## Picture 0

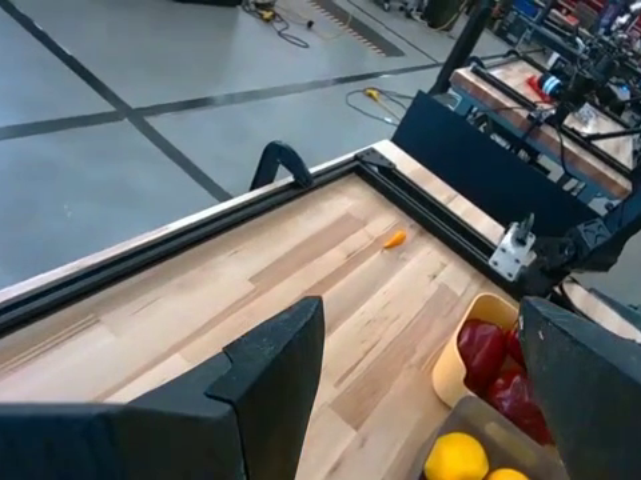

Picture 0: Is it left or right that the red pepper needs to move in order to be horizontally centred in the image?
left
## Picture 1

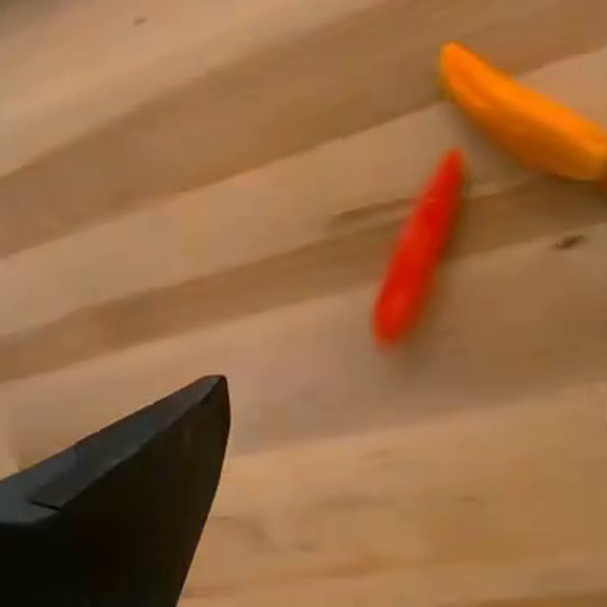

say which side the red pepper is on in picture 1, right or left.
right
